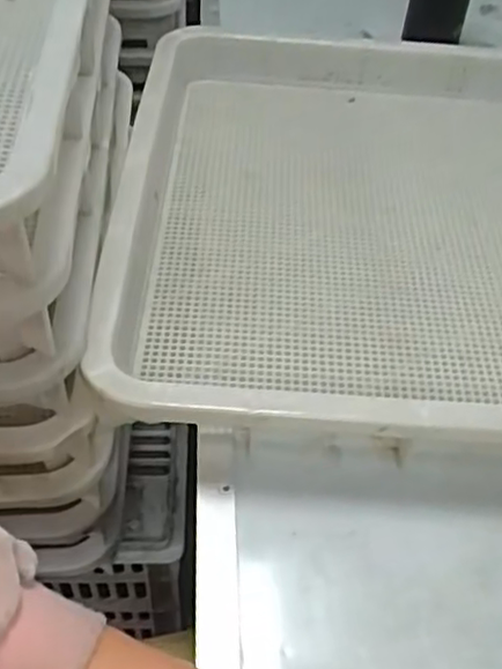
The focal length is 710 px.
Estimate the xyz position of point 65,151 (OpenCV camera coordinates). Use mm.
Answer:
(-123, -120, 473)

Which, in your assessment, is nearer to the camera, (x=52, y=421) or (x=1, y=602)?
(x=1, y=602)

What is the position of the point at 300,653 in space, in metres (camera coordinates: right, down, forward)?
(0.027, 0.177, 0.392)

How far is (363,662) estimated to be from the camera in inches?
15.34

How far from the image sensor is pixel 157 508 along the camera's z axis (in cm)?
69.7

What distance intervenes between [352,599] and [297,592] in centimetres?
3.2

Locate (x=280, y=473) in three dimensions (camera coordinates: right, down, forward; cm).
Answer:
(2.0, 9.3, 47.4)

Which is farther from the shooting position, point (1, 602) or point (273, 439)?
point (273, 439)

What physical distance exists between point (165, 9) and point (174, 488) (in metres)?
0.612

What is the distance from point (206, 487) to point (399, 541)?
12.7 centimetres

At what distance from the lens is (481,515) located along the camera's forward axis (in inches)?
18.22

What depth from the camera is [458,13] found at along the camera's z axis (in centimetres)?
87.4

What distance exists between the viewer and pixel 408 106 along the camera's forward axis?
76.1 centimetres

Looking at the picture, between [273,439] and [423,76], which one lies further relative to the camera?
[423,76]

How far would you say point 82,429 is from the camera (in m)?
0.469

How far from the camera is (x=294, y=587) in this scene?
41.9 centimetres

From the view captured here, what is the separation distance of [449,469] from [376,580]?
10.1 cm

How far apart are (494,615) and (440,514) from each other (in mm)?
69

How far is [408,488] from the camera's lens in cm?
47.2

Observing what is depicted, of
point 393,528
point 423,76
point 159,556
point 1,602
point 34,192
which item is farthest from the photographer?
point 423,76

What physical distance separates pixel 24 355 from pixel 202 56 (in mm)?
444

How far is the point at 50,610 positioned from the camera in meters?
0.323

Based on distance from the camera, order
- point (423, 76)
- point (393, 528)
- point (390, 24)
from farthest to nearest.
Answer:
point (390, 24) → point (423, 76) → point (393, 528)
